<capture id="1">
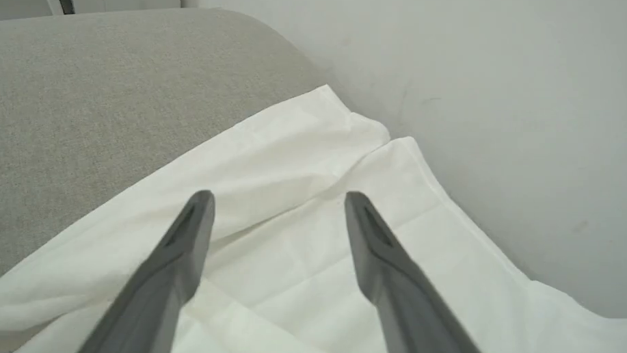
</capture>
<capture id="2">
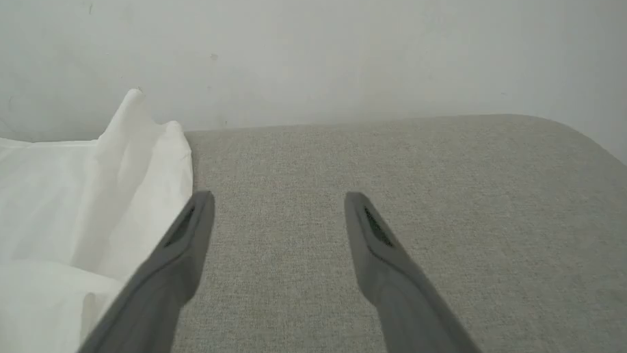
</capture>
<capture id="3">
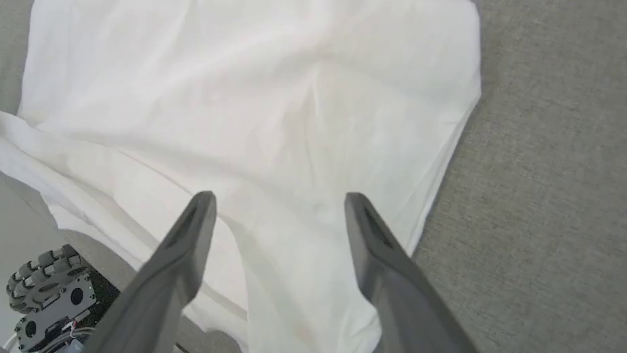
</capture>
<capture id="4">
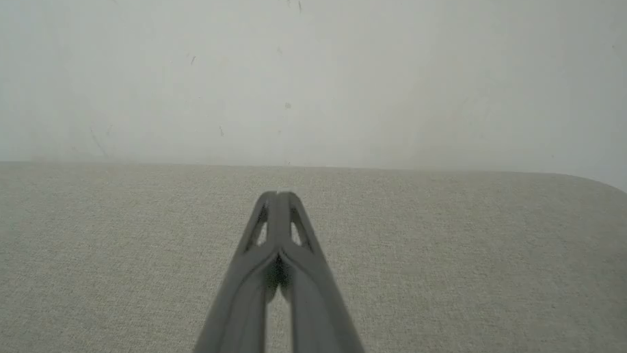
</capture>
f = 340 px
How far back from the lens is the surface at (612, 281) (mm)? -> About 283 mm.
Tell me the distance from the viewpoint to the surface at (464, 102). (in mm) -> About 527 mm.
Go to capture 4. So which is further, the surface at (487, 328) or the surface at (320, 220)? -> The surface at (320, 220).
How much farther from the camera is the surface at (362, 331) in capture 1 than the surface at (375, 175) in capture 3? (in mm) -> 35 mm.
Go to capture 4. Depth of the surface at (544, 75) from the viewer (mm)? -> About 500 mm.
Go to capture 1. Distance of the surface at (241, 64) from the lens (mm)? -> About 360 mm.
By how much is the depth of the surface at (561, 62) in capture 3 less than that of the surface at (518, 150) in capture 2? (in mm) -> 177 mm.
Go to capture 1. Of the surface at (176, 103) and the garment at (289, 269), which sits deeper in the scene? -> The surface at (176, 103).
